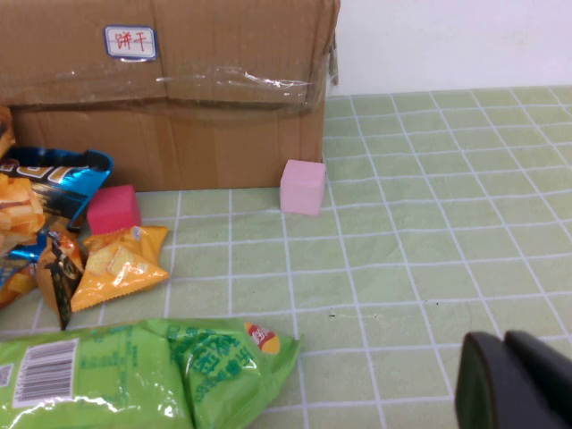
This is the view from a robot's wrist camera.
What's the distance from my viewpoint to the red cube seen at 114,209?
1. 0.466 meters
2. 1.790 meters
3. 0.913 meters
1
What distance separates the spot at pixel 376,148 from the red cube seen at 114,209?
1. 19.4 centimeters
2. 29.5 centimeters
2
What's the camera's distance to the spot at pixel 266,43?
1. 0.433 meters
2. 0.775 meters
1
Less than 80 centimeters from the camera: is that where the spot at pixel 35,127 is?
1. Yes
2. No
1
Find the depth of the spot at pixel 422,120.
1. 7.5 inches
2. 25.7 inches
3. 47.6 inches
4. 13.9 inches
2
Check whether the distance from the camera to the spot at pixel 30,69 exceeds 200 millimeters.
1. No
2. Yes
2
